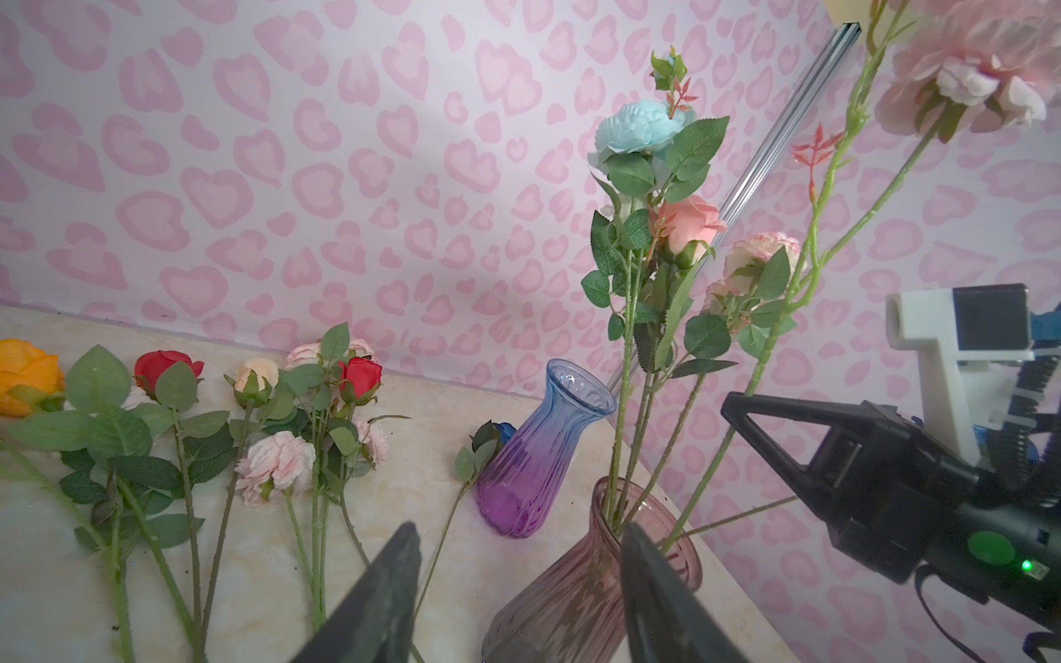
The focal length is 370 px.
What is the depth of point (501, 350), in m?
0.812
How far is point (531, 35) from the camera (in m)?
0.557
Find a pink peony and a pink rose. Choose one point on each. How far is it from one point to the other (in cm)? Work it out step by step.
Pink peony: pixel (691, 217), depth ≈ 33.2 cm
Pink rose: pixel (274, 468), depth ≈ 37.6 cm
Offset in the image plane ≈ 45.9 cm
Depth offset = 37.6 - 33.2 = 4.4 cm
Distance = √(offset in the image plane² + depth offset²) = √(45.9² + 4.4²) = 46.1 cm
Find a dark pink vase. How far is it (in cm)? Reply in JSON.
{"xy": [561, 622], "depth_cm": 30.6}
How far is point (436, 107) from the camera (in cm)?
54.7
